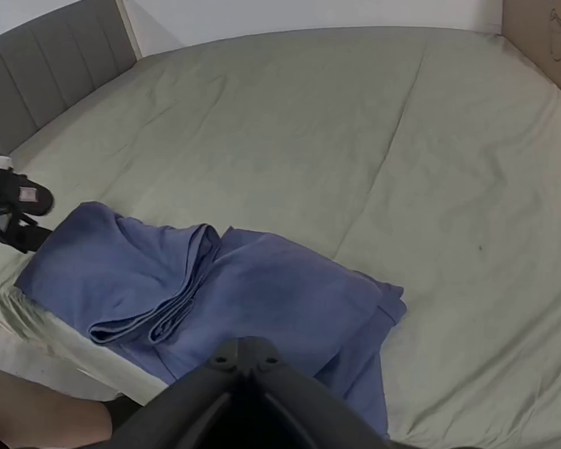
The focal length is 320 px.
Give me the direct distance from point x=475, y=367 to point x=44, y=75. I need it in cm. About 127.4 cm.
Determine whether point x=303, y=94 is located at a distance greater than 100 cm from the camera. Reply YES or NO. NO.
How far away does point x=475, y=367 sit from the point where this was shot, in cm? I'd say 21.6 cm.
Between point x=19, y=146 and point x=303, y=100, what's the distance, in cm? Best guess: 88.7 cm.
